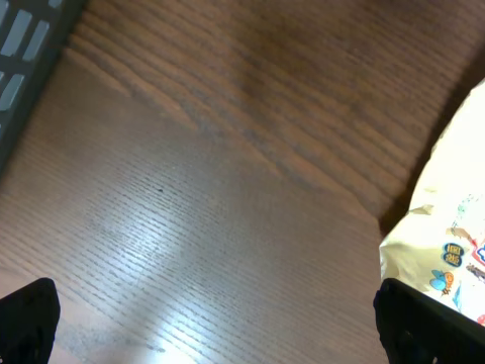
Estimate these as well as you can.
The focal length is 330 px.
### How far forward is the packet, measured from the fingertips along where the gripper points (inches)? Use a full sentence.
Along where the gripper points, the separation between its tips and the packet is 4.4 inches.

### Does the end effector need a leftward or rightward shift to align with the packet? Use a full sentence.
To line up with the packet, the gripper must shift right.

